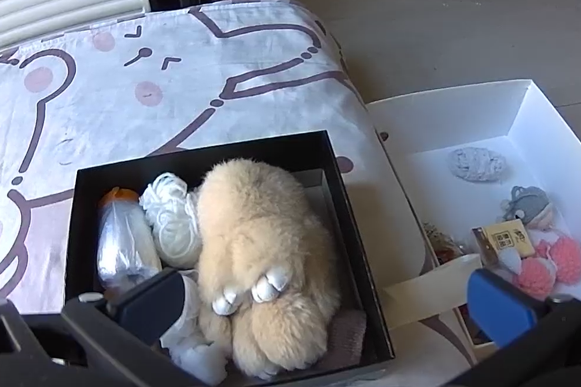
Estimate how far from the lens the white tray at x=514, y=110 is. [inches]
Close to 24.0 in.
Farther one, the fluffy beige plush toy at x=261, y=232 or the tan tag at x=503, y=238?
The tan tag, I'd say.
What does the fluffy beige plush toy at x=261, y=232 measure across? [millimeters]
It's about 90 mm across.
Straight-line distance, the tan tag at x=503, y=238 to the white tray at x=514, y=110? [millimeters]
Best guess: 205 mm.
